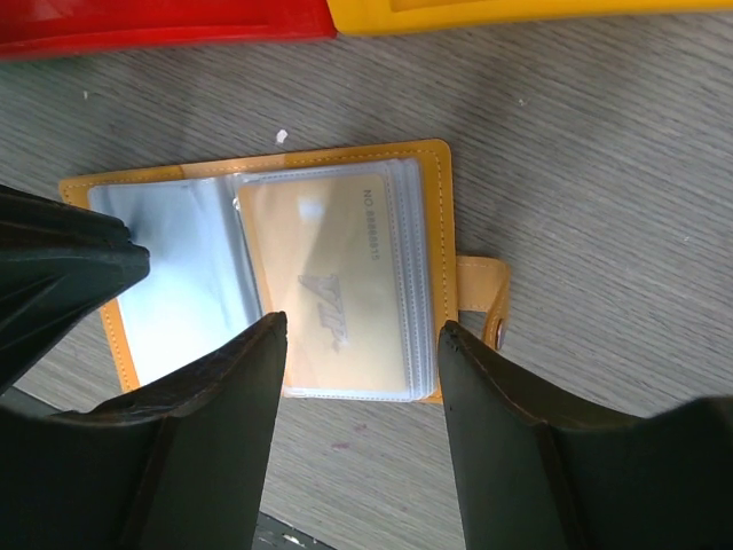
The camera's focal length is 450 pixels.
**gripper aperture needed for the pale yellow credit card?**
~0.054 m

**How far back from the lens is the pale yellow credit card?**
~0.159 m

